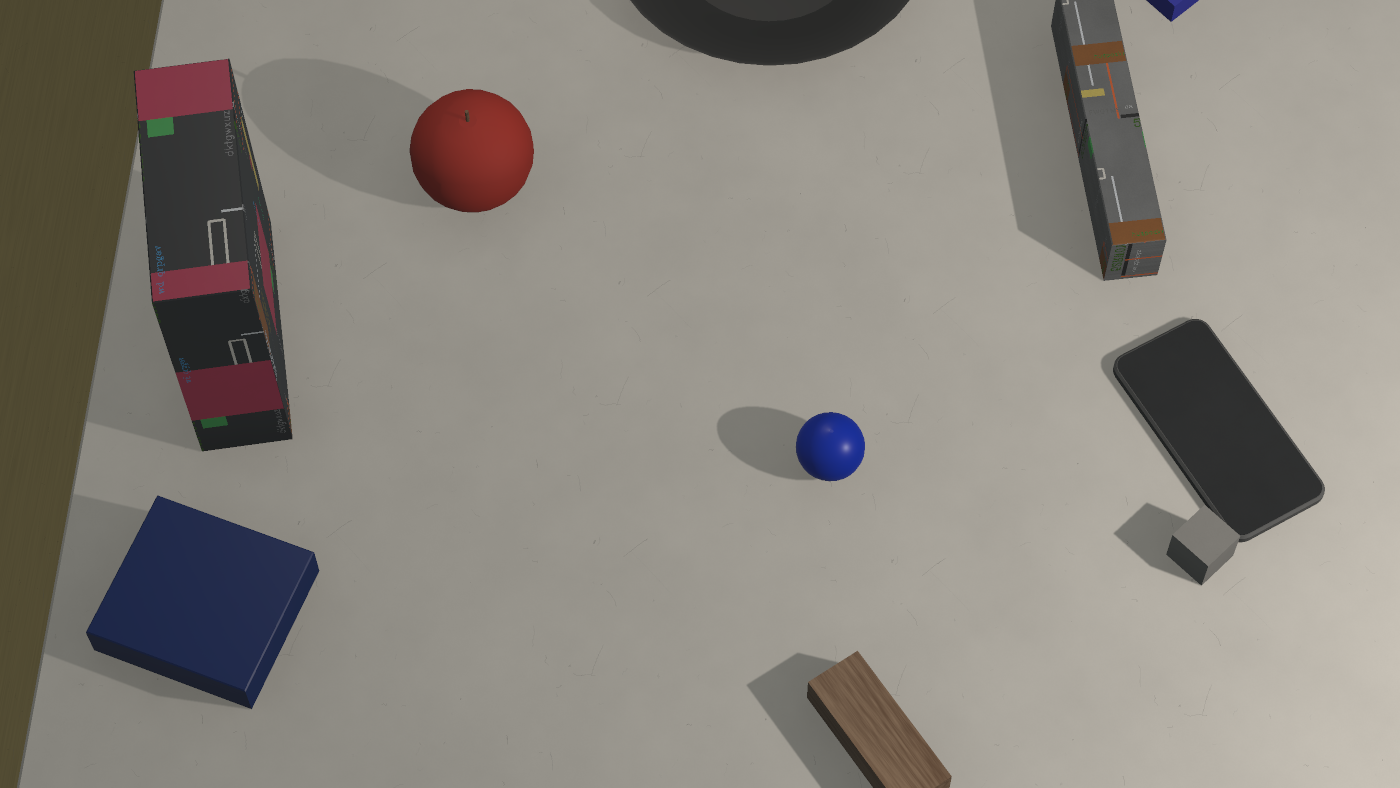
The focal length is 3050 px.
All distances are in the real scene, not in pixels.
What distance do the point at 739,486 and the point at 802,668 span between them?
127mm

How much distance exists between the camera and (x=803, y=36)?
203.1cm

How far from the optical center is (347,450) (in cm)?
190.4

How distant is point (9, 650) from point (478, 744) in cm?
103.7

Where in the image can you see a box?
(1108, 138)

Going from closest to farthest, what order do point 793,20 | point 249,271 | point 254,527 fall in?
point 249,271, point 254,527, point 793,20

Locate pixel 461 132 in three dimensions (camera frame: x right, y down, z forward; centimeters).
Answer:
(-15.1, -16.5, 192.6)

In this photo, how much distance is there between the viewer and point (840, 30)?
2.029 meters

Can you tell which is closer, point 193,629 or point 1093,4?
point 193,629

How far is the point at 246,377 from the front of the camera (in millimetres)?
1827

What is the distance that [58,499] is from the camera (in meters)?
2.798

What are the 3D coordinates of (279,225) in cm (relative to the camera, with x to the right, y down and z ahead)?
(-27.3, -10.9, 197.9)

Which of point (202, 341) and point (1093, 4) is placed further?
point (1093, 4)

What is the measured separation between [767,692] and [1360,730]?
13.94 inches

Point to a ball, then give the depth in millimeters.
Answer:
[830,446], 1859 millimeters

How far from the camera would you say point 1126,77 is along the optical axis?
197.4cm

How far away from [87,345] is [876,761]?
1.310m

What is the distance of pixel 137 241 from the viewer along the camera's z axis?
6.476 ft

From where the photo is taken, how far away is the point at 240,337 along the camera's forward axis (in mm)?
1784
